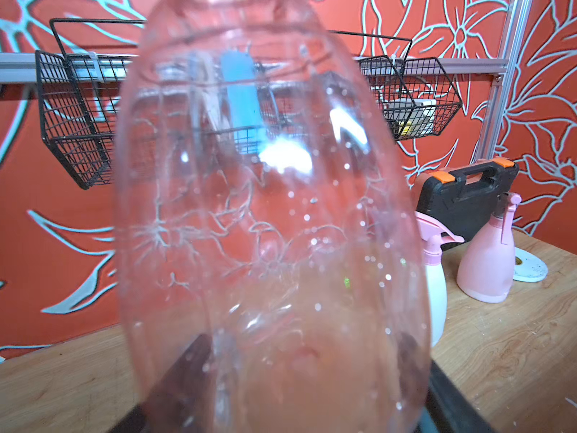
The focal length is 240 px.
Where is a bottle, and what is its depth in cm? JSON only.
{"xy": [487, 265], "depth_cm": 42.7}
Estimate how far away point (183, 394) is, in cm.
7.3
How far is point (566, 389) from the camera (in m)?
0.308
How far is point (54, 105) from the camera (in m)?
0.300
